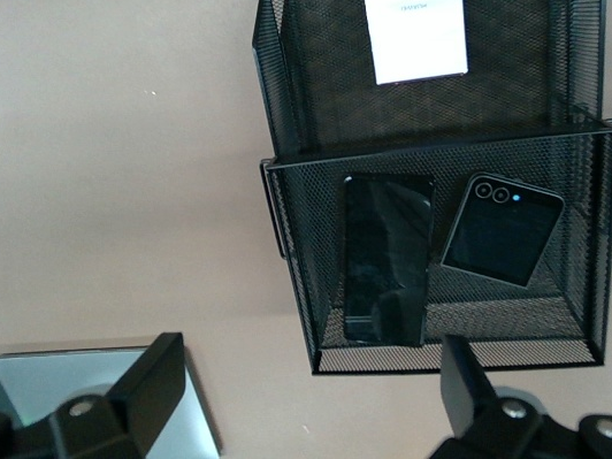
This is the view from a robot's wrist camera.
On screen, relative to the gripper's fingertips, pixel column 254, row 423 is lower.
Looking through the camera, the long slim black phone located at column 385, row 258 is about 0.366 metres away.
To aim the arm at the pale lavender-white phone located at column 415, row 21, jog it 0.066 metres to the right and 0.165 metres up.
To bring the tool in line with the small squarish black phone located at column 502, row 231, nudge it right.
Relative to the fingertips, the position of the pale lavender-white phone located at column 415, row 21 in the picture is higher.
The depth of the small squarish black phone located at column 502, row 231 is 0.336 metres.
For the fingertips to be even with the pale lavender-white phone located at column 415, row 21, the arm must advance 0.201 metres.
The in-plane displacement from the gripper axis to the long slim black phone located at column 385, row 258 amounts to 0.045 metres to the right and 0.024 metres down.
